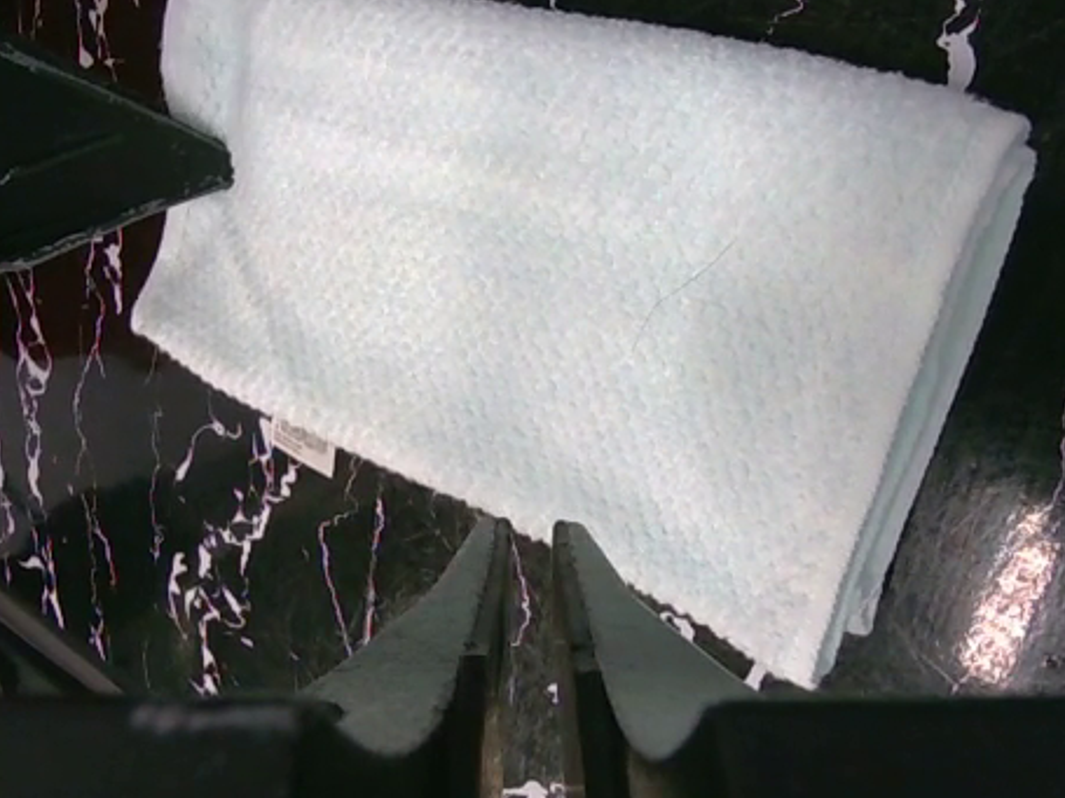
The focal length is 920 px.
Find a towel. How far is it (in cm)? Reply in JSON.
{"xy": [649, 284], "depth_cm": 20.7}
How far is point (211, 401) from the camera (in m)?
0.333
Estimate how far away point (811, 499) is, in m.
0.195
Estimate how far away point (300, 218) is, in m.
0.264
